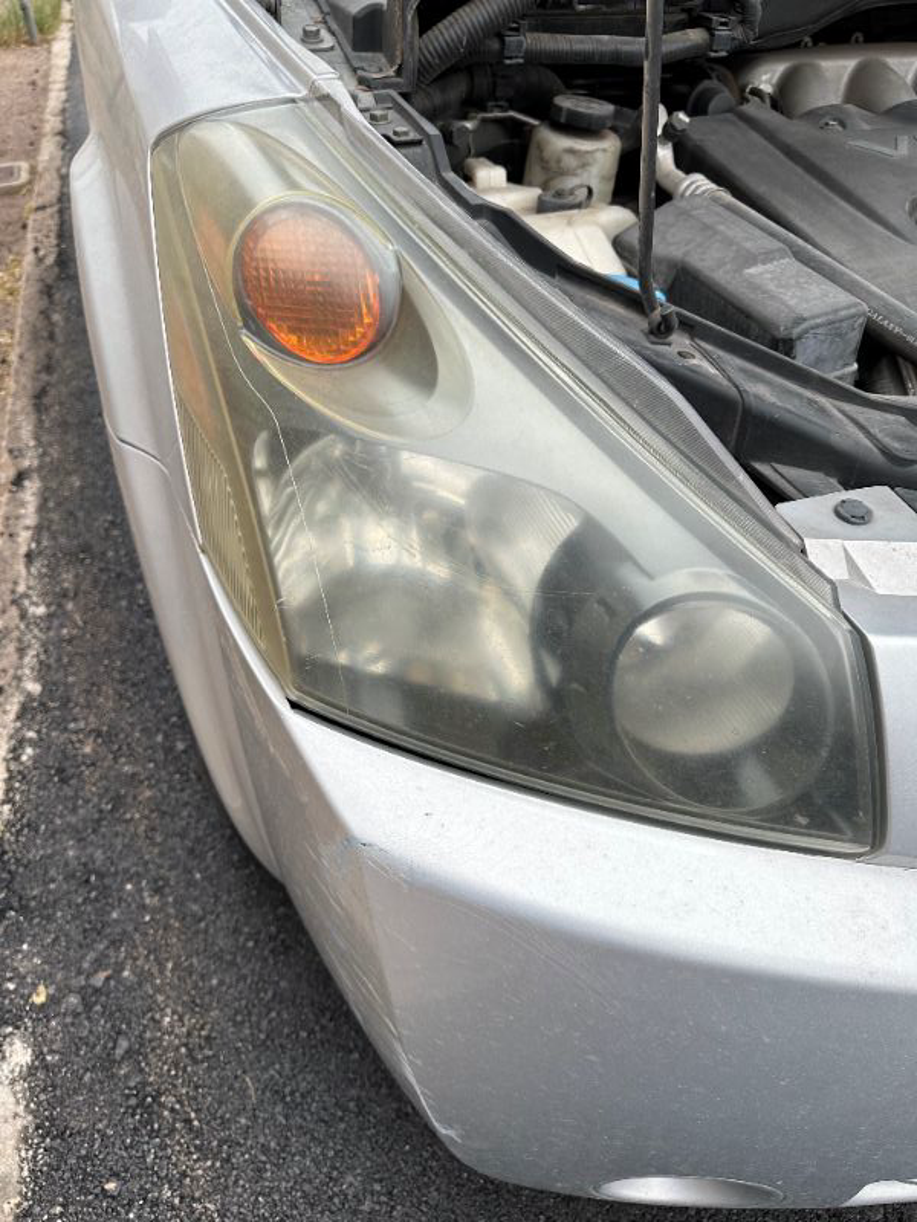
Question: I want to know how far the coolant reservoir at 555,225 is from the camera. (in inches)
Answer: 61.1 inches

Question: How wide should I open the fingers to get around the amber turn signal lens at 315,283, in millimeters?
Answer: 106 millimeters

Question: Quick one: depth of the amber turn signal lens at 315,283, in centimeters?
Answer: 94.5 centimeters

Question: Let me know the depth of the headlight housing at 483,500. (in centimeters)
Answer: 91.7 centimeters

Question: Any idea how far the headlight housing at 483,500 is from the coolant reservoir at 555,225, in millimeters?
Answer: 715 millimeters

